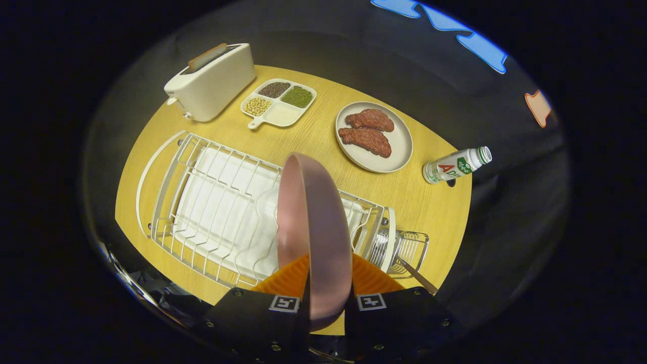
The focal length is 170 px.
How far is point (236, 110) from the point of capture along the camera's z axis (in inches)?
12.88

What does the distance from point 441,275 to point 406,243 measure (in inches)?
8.82

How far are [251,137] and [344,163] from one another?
8.50 inches

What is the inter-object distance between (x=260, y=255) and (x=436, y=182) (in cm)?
45.3

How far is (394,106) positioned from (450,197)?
368 millimetres

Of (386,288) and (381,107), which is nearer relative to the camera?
(386,288)

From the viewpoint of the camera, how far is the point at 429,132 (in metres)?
0.434

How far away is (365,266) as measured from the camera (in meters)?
0.105

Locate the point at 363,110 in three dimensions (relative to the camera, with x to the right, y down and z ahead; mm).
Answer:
(90, -228, 375)

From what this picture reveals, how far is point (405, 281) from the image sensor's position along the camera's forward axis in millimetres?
321

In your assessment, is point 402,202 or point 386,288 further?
point 402,202

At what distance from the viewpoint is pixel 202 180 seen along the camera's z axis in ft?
0.919

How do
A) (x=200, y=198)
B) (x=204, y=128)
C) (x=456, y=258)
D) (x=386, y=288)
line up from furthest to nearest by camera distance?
(x=456, y=258) → (x=204, y=128) → (x=200, y=198) → (x=386, y=288)

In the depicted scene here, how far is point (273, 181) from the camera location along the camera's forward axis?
0.311 meters

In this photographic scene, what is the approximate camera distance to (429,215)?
1.211 ft

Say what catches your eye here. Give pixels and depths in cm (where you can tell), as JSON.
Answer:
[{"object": "meat dish", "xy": [399, 147], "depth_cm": 38.0}, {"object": "wire basket", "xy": [404, 251]}, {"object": "table", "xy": [313, 141], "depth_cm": 34.7}, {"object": "bottle", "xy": [456, 165], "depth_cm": 27.5}, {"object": "toaster", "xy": [212, 83]}, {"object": "divided tray", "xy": [279, 103], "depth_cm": 33.8}]

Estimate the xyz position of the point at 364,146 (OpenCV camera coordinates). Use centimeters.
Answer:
(8.1, -10.8, 35.3)

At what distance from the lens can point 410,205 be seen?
14.23 inches
